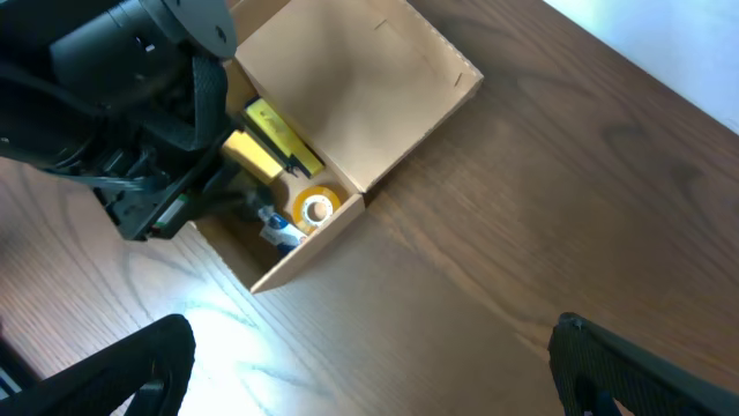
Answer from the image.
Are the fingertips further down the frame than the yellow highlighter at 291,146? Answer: Yes.
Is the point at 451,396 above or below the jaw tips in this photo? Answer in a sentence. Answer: The point at 451,396 appears below the jaw tips in the photo.
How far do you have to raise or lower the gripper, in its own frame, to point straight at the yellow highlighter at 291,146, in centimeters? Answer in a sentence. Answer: Shift 4.0 cm down.
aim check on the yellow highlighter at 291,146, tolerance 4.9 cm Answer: no
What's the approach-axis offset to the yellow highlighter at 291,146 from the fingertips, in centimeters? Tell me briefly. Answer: About 33.1 cm.
